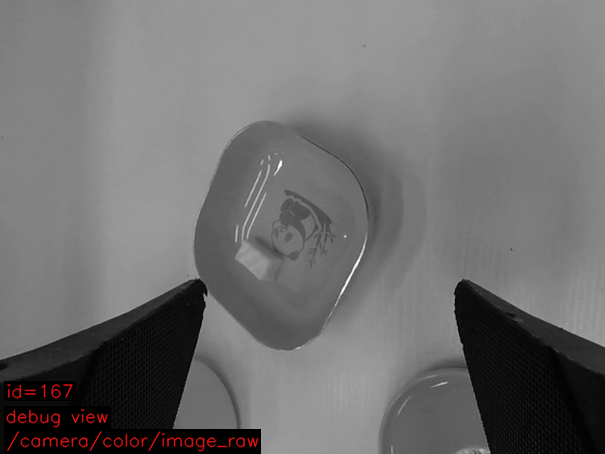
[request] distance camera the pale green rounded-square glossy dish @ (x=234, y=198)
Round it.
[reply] 13 in
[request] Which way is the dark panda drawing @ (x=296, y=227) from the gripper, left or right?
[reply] Left
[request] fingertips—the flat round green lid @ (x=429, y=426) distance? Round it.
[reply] 6 in
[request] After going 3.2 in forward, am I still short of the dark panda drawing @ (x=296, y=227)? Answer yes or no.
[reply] Yes
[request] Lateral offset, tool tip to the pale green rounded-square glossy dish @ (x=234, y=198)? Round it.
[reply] Left 3 in
